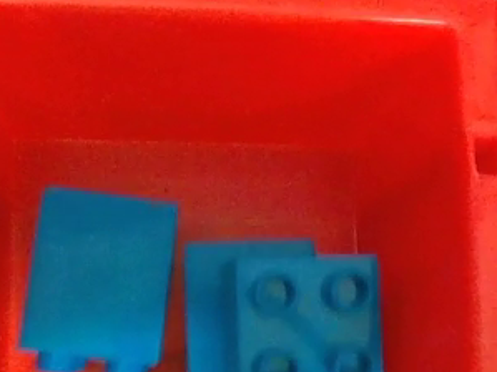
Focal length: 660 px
Suppose someone pokes the blue brick near (95, 303) so it slides right in the picture; does it go toward the centre or away from the centre of the frame?
=> toward the centre
If you faced the camera, which of your ears, left or right, would be farther from the blue brick near (95, 303)?
=> left
